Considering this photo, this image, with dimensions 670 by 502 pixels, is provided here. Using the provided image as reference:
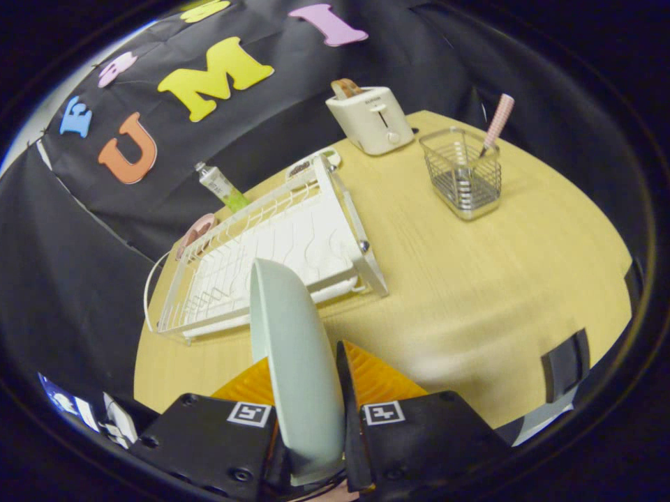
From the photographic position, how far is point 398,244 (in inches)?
11.96

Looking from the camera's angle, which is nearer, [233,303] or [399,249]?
[399,249]

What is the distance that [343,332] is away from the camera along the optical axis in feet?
0.774

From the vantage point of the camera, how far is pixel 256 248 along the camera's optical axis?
43.4cm

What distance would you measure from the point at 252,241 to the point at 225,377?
1.043ft

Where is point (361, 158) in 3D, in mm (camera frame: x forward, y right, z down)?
(544, 72, -279)

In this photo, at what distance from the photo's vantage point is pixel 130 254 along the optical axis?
0.767 metres

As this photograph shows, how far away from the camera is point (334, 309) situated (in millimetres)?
266

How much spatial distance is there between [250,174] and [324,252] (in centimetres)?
61.0

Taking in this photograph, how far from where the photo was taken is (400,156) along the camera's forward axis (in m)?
0.474

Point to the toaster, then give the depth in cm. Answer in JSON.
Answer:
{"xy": [372, 120], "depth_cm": 39.5}

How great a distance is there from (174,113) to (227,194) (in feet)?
1.612

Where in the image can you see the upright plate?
(294,335)

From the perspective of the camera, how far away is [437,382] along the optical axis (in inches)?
5.83

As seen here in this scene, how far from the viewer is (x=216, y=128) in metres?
0.591

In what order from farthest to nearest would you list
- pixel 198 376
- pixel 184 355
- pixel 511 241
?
pixel 184 355
pixel 198 376
pixel 511 241

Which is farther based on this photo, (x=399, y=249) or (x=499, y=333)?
(x=399, y=249)

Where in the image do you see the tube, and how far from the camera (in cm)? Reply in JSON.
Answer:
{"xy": [220, 186], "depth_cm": 52.1}

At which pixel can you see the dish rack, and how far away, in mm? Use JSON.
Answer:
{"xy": [287, 244], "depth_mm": 397}

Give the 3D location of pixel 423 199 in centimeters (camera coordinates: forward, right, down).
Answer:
(34.9, 15.0, -10.0)

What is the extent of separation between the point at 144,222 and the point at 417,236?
1.134 metres
